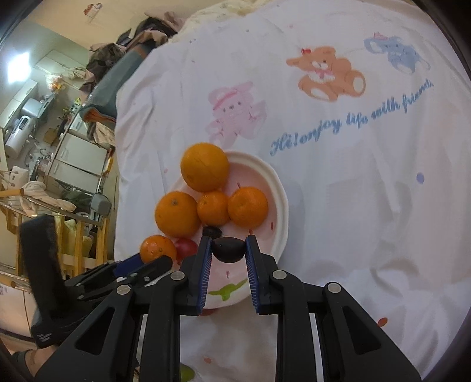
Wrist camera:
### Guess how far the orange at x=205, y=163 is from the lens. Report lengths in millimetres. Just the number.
200

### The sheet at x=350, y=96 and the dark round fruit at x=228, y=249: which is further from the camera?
sheet

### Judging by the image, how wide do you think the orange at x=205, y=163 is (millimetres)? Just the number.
59

